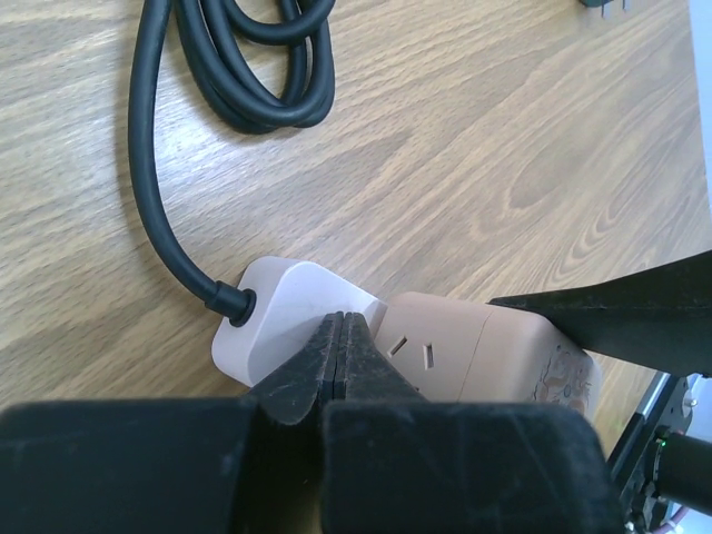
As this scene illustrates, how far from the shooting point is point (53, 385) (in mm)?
114

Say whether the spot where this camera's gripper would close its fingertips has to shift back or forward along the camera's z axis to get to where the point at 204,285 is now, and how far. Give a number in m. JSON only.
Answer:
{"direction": "back", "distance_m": 0.027}

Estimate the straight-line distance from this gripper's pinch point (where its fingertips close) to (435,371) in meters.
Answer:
0.04

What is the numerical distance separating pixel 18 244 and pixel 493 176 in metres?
0.20

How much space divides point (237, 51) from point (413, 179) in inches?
3.45

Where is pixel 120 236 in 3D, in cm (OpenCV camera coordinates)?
(-6.7, -1.0, 12.1)

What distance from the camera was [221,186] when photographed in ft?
0.45

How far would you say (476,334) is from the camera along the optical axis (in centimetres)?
12.9

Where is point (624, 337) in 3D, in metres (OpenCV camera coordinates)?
(0.070, 0.017, 0.113)

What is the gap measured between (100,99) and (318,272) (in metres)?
0.08

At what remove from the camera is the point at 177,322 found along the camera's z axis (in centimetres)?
13.3

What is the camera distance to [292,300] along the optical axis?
132 millimetres

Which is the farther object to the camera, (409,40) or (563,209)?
(563,209)

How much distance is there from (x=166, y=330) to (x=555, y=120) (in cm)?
23.7

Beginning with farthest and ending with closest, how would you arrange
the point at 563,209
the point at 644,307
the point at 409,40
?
the point at 563,209
the point at 409,40
the point at 644,307

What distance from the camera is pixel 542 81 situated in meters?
0.24

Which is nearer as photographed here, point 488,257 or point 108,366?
point 108,366

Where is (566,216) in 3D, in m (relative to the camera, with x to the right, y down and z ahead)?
(0.130, -0.036, 0.271)

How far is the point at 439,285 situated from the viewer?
0.20 m

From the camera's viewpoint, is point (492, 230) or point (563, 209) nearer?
point (492, 230)

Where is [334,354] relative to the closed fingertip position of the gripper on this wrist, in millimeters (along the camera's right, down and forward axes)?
(0, 3, -46)

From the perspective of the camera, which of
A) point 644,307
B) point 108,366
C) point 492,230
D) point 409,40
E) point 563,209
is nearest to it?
point 644,307

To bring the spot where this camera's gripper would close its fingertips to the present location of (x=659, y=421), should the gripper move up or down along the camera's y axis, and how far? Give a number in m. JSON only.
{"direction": "down", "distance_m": 0.121}

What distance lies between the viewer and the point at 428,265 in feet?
0.65

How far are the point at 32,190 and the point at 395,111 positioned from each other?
128 millimetres

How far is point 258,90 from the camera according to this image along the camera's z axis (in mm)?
132
